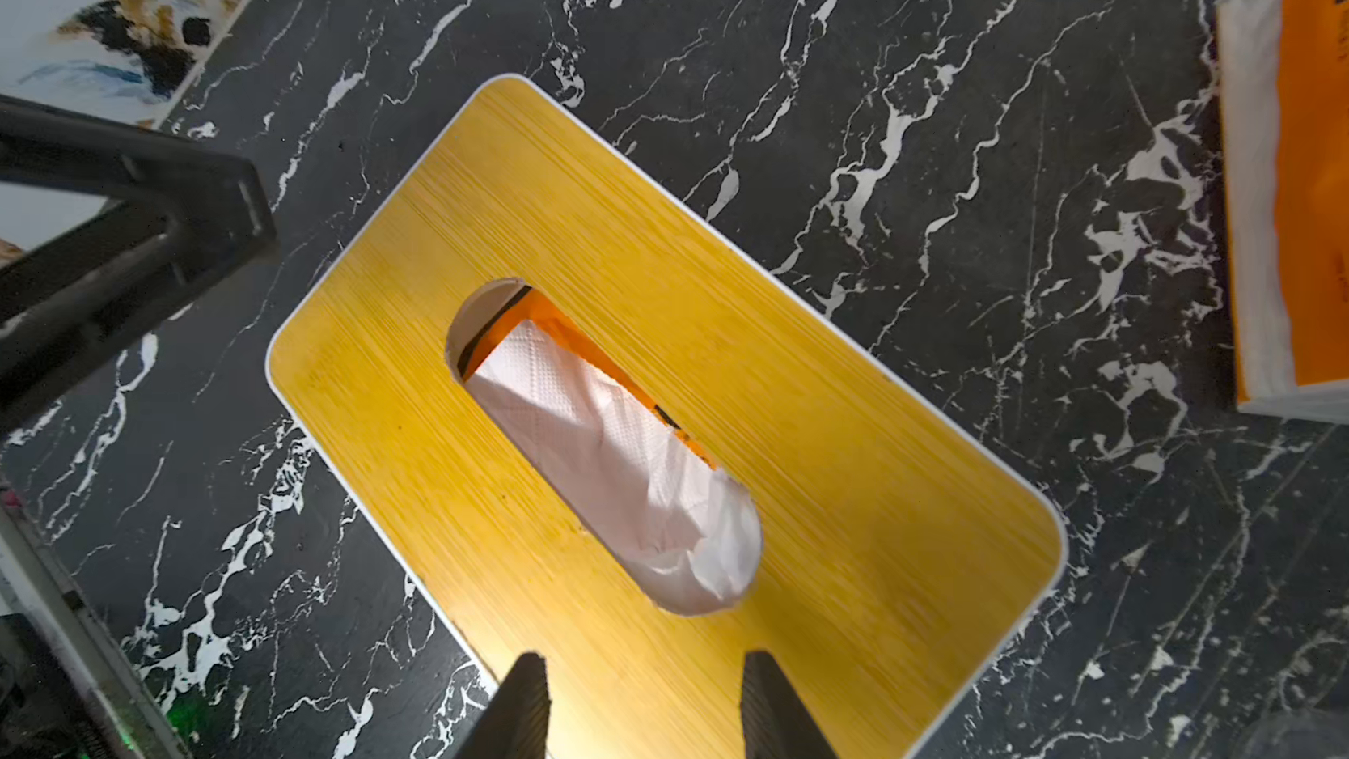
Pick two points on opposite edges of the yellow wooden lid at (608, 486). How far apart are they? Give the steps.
Physical size ≈ 20.9 cm
Edge pixels: (337, 262), (918, 742)
Size in pixels = √((918 − 337)² + (742 − 262)²) = 754 px
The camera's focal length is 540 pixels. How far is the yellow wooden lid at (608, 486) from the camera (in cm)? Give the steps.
Depth = focal length × physical size ÷ size in pixels = 540 × 20.9 ÷ 754 = 15.0 cm
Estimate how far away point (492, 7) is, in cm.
31.3
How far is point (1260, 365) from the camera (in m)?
0.188
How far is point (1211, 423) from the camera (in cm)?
20.3
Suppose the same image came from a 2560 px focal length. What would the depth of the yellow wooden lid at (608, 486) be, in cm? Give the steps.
Depth = focal length × physical size ÷ size in pixels = 2560 × 20.9 ÷ 754 = 71.0 cm
